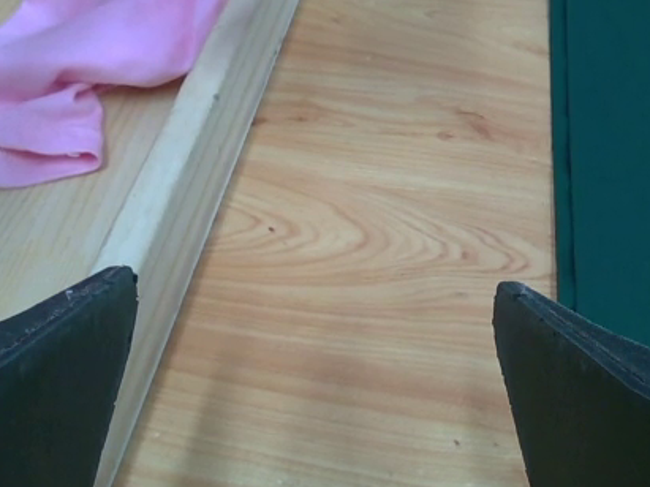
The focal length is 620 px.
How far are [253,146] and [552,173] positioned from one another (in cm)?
14.7

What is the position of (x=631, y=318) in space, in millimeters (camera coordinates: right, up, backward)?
(124, -30, -253)

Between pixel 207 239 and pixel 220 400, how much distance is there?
0.07 meters

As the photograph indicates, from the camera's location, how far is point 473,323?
0.827ft

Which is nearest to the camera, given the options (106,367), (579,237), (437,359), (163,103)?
(106,367)

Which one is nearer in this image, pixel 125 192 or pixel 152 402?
pixel 152 402

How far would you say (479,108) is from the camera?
32.7 centimetres

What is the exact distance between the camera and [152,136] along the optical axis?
29.6 cm

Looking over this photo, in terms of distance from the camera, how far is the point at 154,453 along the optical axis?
21.8 centimetres

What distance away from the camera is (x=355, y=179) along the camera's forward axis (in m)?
0.29

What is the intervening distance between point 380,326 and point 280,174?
0.299ft

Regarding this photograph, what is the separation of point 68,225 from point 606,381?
232mm

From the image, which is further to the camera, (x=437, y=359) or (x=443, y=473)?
(x=437, y=359)

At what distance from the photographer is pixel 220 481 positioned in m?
0.21

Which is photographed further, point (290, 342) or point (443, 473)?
point (290, 342)

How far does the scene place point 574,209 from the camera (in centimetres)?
28.5

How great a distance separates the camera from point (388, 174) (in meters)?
0.30

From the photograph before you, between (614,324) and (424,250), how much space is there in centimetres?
8.2

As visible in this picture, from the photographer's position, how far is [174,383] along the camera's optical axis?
23.3 centimetres

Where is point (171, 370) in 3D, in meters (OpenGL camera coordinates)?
(-0.058, -0.048, -0.235)

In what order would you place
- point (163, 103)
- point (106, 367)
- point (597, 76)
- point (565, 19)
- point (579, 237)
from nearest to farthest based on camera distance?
point (106, 367) < point (579, 237) < point (163, 103) < point (597, 76) < point (565, 19)

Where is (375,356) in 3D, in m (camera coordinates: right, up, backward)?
(0.019, -0.044, -0.242)
